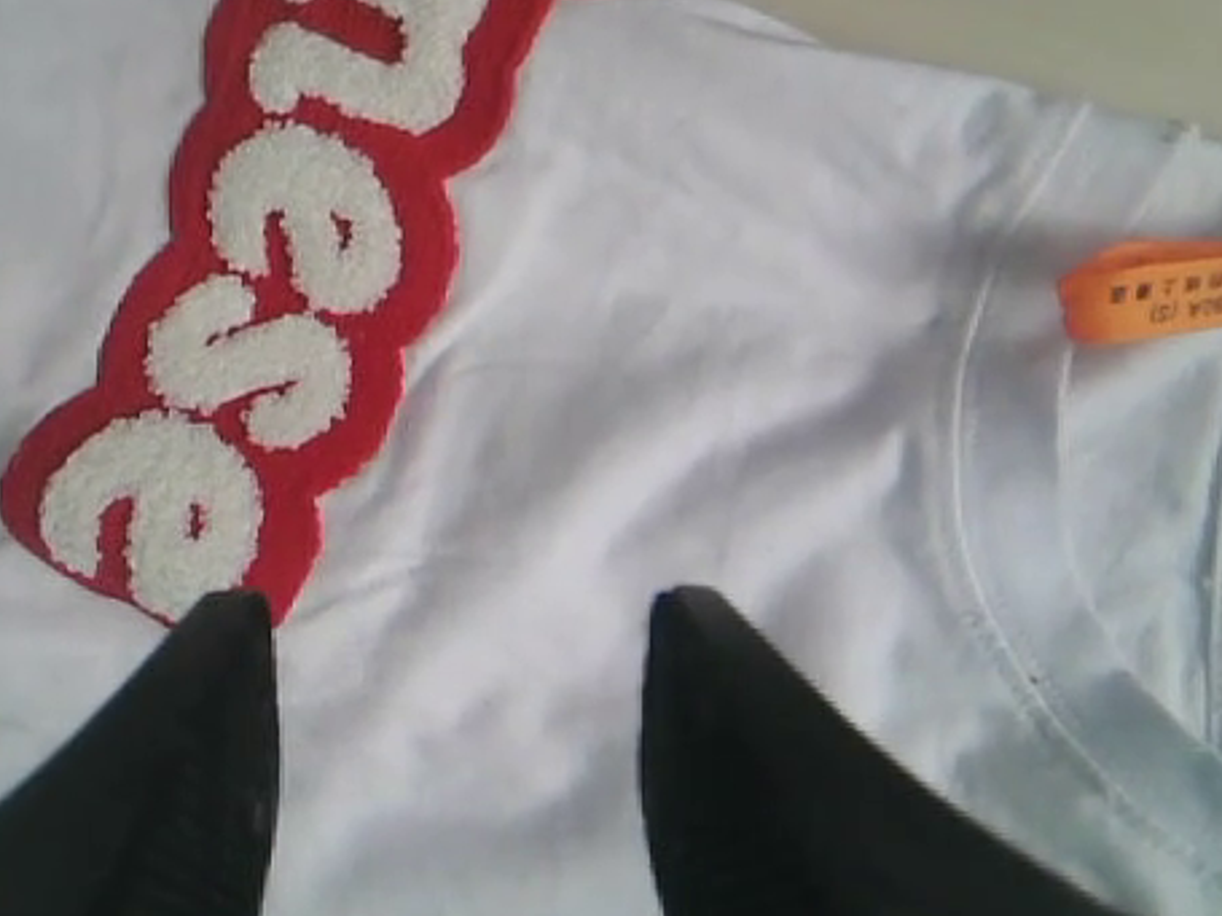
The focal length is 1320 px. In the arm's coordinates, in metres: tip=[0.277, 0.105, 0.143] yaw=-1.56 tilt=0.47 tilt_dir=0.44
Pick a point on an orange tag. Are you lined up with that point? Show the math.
Orange tag: at (1132, 291)
Spot straight below the gripper: (590, 538)
Offset right in the image ~ 0.095 m
Offset up in the image ~ 0.047 m
Image right, in the arm's axes = (cos(yaw), sin(yaw)) = (cos(-1.56), sin(-1.56)) = (0.011, -1.000)
Image up, in the arm's axes = (-sin(yaw), cos(yaw)) = (1.000, 0.011)
Move = offset right * image right + offset up * image up = 0.095 * (0.011, -1.000) + 0.047 * (1.000, 0.011) = (0.048, -0.094) m
Goal = tip + move = (0.277, 0.105) + (0.048, -0.094) = (0.325, 0.011) m
Distance to move = sqrt(0.048**2 + (-0.094)**2) = 0.106 m
Lined up (within 0.02 m)? 0.106 >= 0.02, so no
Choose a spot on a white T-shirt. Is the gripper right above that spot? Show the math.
White T-shirt: at (672, 302)
Spot straight below the gripper: (590, 538)
Offset right in the image ~ 0.015 m
Offset up in the image ~ 0.046 m
Image right, in the arm's axes = (cos(yaw), sin(yaw)) = (cos(-1.56), sin(-1.56)) = (0.011, -1.000)
Image up, in the arm's axes = (-sin(yaw), cos(yaw)) = (1.000, 0.011)
Move = offset right * image right + offset up * image up = 0.015 * (0.011, -1.000) + 0.046 * (1.000, 0.011) = (0.046, -0.014) m
Goal = tip + move = (0.277, 0.105) + (0.046, -0.014) = (0.323, 0.091) m
Distance to move = sqrt(0.046**2 + (-0.014)**2) = 0.048 m
Lined up (within 0.02 m)? 0.048 >= 0.02, so no
